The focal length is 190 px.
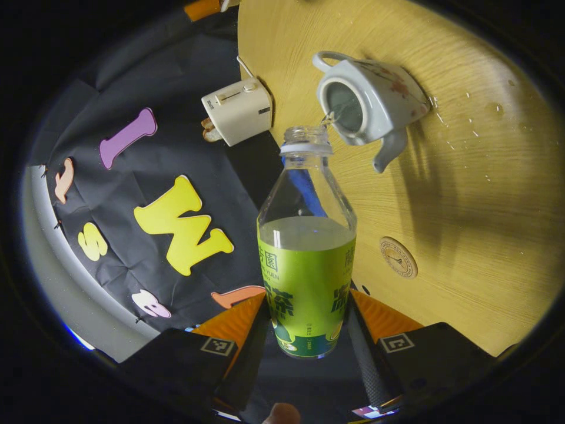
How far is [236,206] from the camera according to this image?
1.932 feet

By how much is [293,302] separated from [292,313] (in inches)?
0.43

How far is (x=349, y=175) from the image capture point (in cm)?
29.0

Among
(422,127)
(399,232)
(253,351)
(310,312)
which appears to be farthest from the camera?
(399,232)

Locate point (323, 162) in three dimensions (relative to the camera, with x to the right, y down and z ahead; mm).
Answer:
(23, -32, 101)

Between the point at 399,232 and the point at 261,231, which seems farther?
the point at 399,232

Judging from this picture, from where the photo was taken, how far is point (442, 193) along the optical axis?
0.128 meters

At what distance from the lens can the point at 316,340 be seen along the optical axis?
0.098 meters

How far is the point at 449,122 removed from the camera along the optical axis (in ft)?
0.270

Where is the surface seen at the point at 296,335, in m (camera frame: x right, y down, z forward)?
(0.007, 0.092, 0.099)

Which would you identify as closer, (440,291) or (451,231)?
(451,231)

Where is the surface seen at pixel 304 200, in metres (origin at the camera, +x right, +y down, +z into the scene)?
(0.011, -0.007, 0.093)

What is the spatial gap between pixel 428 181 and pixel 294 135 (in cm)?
14.2

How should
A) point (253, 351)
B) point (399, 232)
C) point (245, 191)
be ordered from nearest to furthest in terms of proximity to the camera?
1. point (253, 351)
2. point (399, 232)
3. point (245, 191)

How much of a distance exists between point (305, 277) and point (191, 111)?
0.733 m

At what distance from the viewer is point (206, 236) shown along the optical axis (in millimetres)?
593

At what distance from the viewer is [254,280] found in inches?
24.99

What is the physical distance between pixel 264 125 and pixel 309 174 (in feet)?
1.337

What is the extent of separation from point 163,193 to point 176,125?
0.283m

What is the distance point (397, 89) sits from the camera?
0.082 m

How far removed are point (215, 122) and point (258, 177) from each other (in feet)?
0.894

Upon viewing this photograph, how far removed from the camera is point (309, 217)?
89 millimetres
